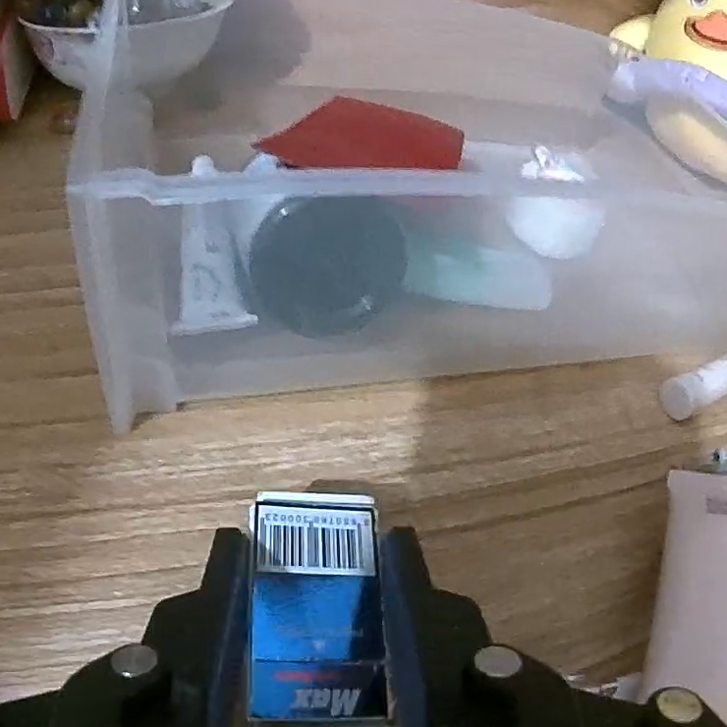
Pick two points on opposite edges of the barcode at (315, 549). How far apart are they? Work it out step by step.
True size ≈ 1.4 cm
Edges: (315, 574), (316, 511)
Apparent size = sqrt((316 - 315)^2 + (574 - 511)^2) = 63 px
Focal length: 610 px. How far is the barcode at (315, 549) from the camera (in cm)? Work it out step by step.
Distance from the camera = focal length * true size / apparent size = 610 * 1.4 / 63 = 13.6 cm
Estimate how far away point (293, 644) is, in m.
0.11
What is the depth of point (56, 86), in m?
0.26
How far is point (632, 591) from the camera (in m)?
0.15
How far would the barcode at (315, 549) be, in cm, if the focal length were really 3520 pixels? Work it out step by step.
Distance from the camera = focal length * true size / apparent size = 3520 * 1.4 / 63 = 78.2 cm
